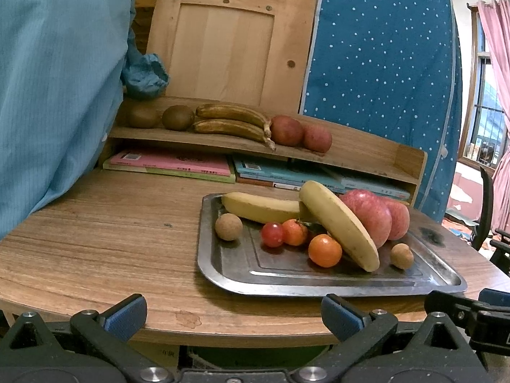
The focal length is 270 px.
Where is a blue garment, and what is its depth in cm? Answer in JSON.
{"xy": [37, 59], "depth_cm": 19.4}
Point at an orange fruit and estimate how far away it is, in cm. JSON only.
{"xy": [324, 250], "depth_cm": 23.8}
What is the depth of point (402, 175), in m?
0.525
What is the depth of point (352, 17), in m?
0.435
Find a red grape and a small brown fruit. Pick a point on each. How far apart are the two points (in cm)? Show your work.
Red grape: pixel (271, 232), depth ≈ 26.0 cm
Small brown fruit: pixel (227, 225), depth ≈ 25.4 cm
Difference in the image plane ≈ 4.3 cm
Depth difference = 26.0 − 25.4 = 0.6 cm
Straight-line distance = √(difference in the image plane² + depth difference²) = √(4.3² + 0.6²) = 4.3 cm
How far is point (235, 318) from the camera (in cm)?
17.1
